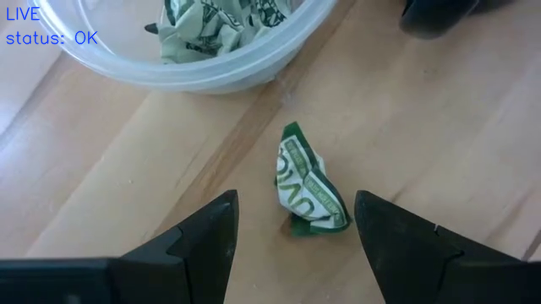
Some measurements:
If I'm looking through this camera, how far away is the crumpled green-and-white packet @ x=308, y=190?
about 11.9 centimeters
